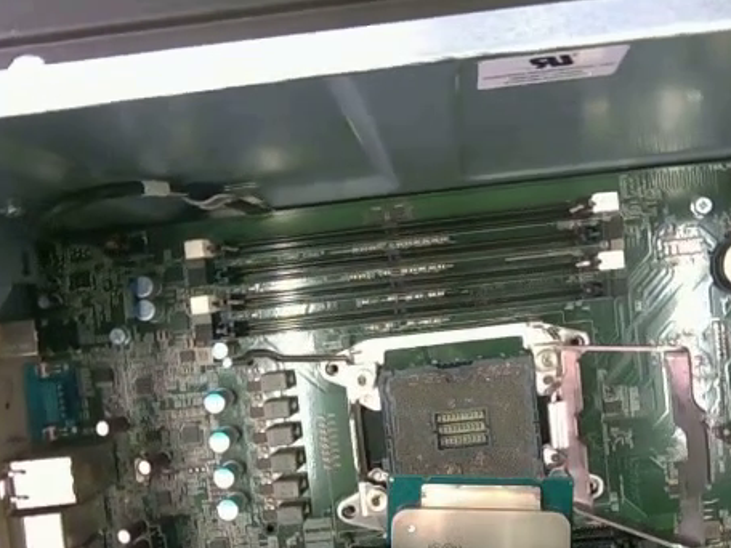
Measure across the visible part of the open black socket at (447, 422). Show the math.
True size ≈ 5.8 cm
Opposite edges: (386, 427), (537, 415)
Size in pixels = √((537 − 386)² + (427 − 415)²) = 151 px
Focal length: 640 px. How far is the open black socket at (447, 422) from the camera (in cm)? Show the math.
Distance from the camera = focal length × true size / size in pixels = 640 × 5.8 / 151 = 24.6 cm
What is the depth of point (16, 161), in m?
0.154
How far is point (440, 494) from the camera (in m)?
0.147
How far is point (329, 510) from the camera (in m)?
0.249
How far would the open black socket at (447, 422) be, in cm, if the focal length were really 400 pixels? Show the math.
Distance from the camera = focal length × true size / size in pixels = 400 × 5.8 / 151 = 15.4 cm
